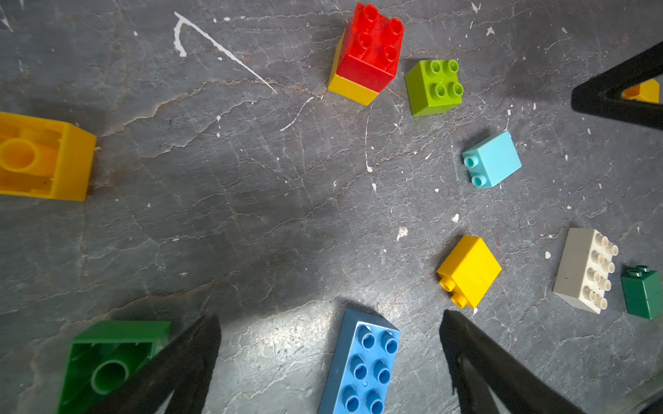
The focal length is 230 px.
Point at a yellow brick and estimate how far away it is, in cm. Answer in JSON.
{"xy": [470, 269], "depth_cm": 16.9}
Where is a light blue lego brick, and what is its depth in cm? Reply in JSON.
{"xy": [369, 338], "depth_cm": 13.7}
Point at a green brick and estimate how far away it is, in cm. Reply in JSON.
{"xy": [436, 91], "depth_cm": 16.0}
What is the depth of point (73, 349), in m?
0.096
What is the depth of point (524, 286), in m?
0.205
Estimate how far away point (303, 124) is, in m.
0.155
